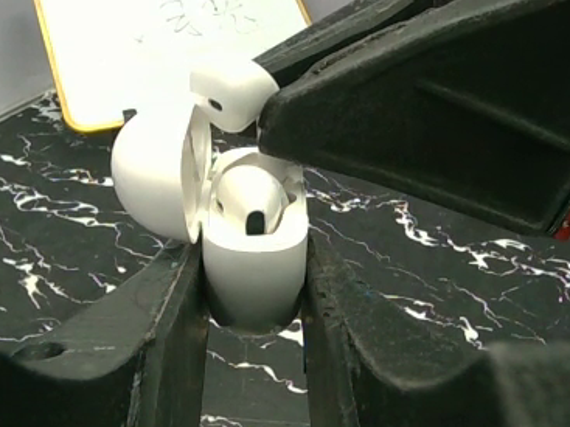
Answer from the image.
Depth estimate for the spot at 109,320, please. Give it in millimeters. approx. 90 mm
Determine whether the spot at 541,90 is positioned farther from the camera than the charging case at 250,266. yes
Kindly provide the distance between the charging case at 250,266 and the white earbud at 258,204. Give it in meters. approx. 0.012 m
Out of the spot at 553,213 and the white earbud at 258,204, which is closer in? the white earbud at 258,204
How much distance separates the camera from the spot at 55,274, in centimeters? approx. 44.9 cm
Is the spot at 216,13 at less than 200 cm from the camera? yes
